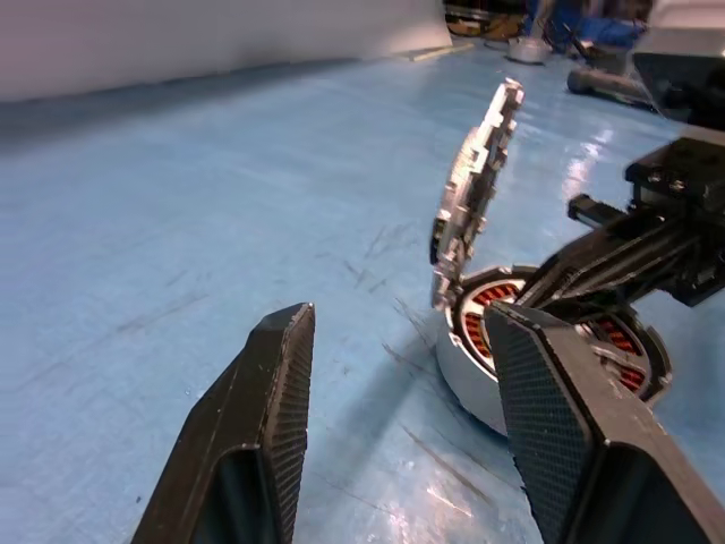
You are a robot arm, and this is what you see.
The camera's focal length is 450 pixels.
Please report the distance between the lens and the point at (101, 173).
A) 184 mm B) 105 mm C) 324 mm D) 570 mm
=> C) 324 mm
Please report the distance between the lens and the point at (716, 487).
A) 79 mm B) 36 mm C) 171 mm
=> C) 171 mm
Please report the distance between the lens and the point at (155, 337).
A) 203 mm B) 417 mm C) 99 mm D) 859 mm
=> A) 203 mm
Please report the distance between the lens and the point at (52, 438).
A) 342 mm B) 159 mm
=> B) 159 mm
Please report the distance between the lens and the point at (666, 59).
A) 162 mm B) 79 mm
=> A) 162 mm
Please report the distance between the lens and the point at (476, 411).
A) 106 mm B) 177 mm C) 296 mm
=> B) 177 mm
